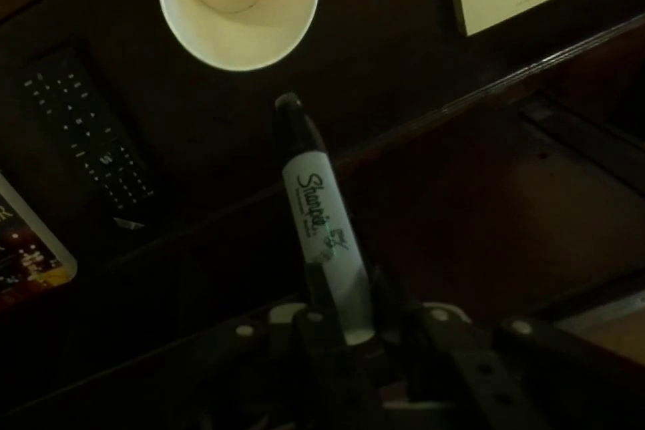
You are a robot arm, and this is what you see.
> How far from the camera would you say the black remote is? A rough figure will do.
0.38 metres
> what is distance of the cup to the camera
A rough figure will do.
0.34 metres
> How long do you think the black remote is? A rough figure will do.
0.15 metres
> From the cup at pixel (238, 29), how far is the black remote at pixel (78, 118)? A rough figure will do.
0.14 metres
